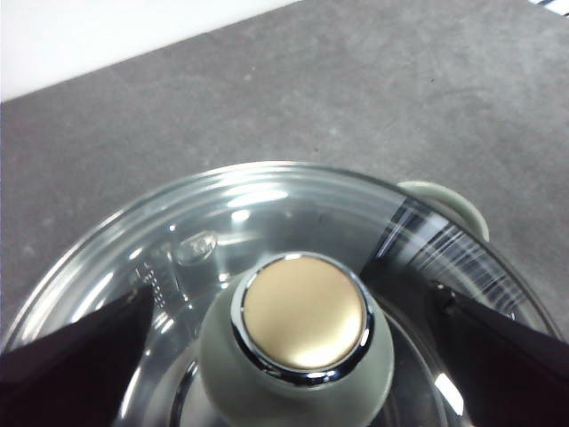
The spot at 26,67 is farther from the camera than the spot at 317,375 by 0.38 m.
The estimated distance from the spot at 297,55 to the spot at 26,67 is 0.35 m.
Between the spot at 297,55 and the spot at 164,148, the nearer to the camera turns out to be the spot at 164,148.
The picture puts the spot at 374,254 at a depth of 0.25 m.
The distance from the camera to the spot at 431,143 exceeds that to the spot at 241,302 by 0.35 m.
